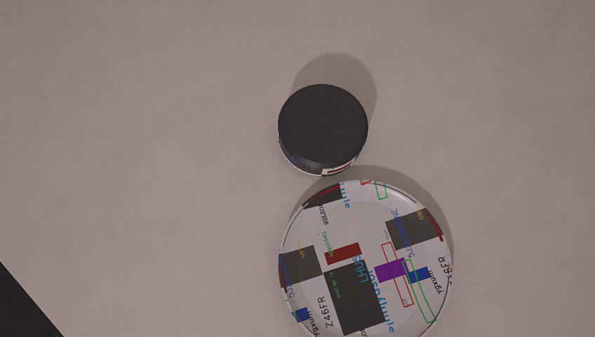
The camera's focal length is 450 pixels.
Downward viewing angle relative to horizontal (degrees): 74°
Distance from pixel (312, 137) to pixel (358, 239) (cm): 10.3 cm
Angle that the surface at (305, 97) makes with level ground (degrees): 0°
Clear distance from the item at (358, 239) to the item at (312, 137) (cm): 1.1 cm
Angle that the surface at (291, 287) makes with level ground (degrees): 28°
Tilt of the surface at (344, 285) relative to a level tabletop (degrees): 0°
